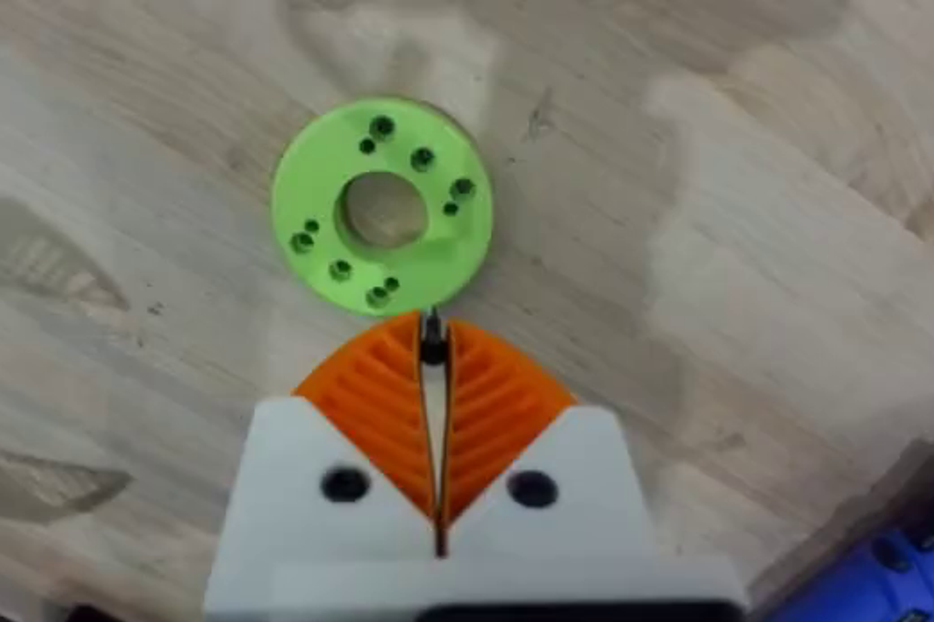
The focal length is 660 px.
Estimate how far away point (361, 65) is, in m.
0.255
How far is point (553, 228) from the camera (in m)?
0.277
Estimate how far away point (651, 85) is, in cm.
25.2
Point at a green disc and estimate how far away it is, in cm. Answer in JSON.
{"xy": [382, 135], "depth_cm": 25.1}
